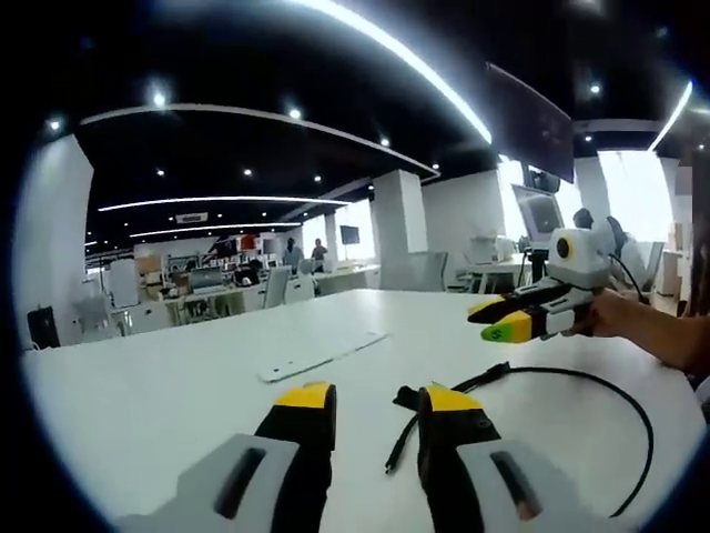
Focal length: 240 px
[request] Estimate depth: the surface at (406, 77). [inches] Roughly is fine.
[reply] around 73 inches
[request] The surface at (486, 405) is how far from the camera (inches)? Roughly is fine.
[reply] around 8 inches
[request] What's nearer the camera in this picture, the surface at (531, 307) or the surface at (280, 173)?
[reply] the surface at (531, 307)
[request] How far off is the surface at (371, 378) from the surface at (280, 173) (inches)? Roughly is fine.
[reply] around 177 inches
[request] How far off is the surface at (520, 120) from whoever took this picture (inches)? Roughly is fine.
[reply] around 22 inches
